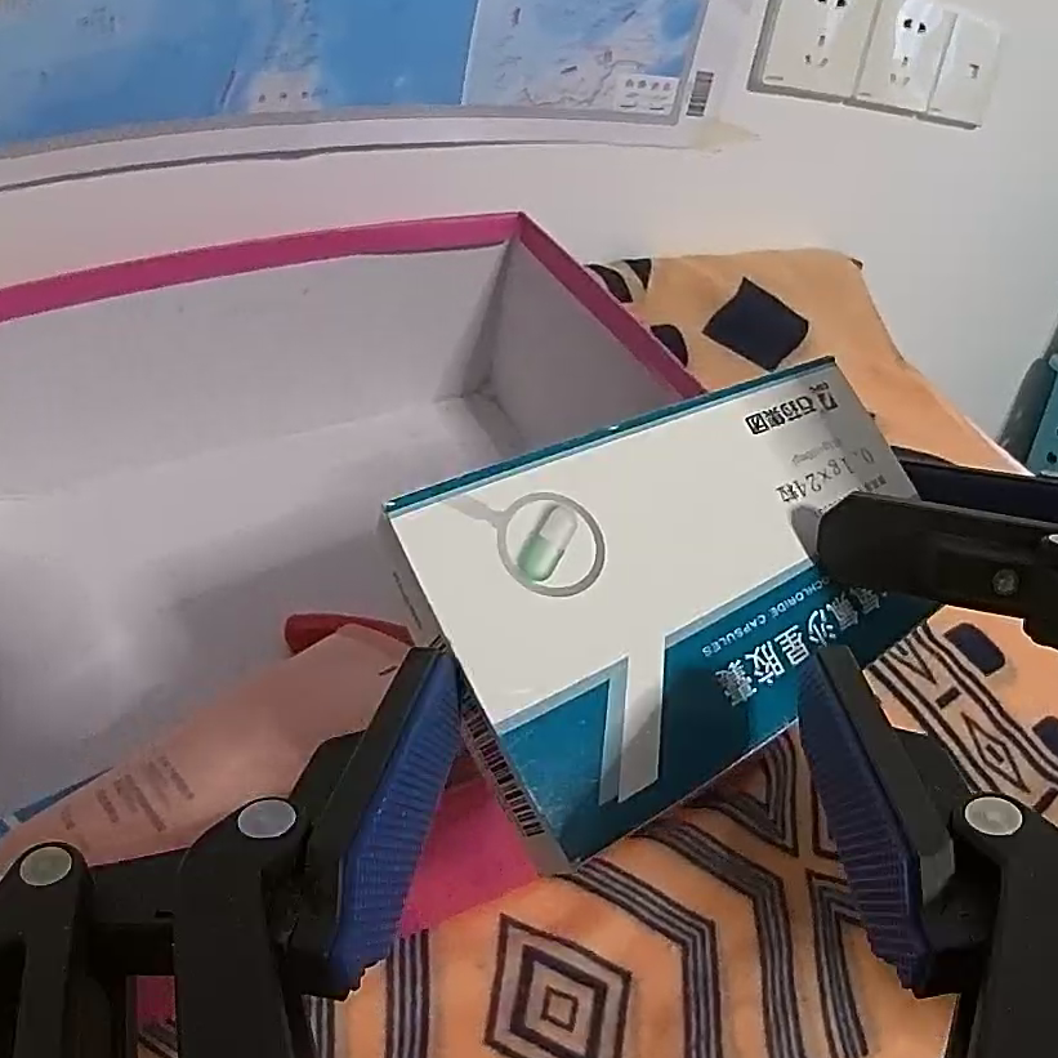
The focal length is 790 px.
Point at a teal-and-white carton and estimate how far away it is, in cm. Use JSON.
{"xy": [625, 592], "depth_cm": 13.4}
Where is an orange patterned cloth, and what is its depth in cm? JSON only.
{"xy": [675, 1029], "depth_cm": 20.1}
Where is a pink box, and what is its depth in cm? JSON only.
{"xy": [102, 476], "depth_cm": 30.4}
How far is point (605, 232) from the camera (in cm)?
44.9
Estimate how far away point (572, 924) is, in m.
0.224
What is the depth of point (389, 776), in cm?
8.9
